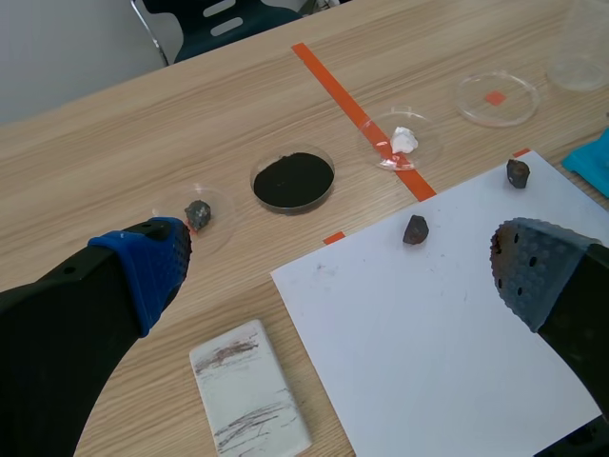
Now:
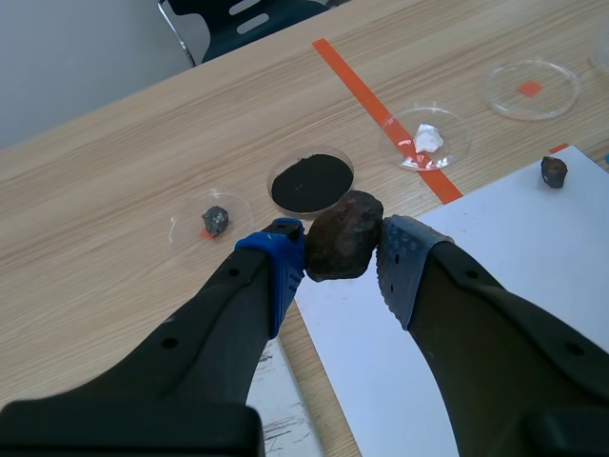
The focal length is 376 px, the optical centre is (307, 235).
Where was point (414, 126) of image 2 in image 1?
[391, 128]
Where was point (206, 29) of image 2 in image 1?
[179, 29]
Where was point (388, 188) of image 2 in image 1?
[367, 186]
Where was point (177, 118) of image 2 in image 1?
[156, 114]
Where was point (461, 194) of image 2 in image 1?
[434, 192]
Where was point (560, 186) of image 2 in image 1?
[524, 186]
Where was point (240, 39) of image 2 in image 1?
[214, 41]
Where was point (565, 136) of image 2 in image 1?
[526, 142]
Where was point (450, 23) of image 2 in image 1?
[422, 34]
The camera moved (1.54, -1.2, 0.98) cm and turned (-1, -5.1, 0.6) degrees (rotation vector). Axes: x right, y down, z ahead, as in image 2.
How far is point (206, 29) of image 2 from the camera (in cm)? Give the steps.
In image 1: (179, 29)
Lens distortion: small
With the camera's turn undone = (179, 29) rotated by (1, 5.1, -0.6) degrees = (212, 27)
Parallax in x = 212 − 206 = 6 px, too small to triangulate
Estimated depth ≈ 109.5 cm
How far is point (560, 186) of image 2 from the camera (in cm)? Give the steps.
In image 1: (524, 186)
Lens distortion: small
With the camera's turn undone = (524, 186) rotated by (1, 5.1, -0.6) degrees = (571, 174)
Parallax in y = 174 − 186 = -12 px
Pixels from centre = 174 − 235 = -61 px
Depth = (focal length × move down − pixels from centre × move ahead) / parallax = (376 × (-1.2) − (-61) × 0.98) / (-12) = (-451.2 − (-59.78)) / (-12) = -391.42 / (-12) = 32.6 cm
